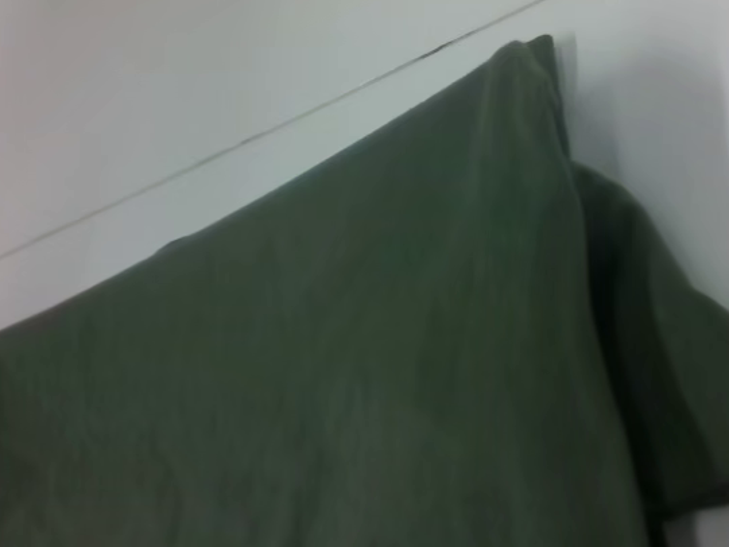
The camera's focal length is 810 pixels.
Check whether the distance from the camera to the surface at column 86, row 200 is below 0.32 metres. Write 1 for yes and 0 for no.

0

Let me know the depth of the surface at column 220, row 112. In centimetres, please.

approximately 44.7 centimetres

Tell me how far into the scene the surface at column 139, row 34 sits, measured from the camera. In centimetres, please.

approximately 55.5 centimetres

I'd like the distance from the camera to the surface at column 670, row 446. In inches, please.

approximately 8.2 inches

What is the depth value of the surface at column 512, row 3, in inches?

approximately 13.2 inches

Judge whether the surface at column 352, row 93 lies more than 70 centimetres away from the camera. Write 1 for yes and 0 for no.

0

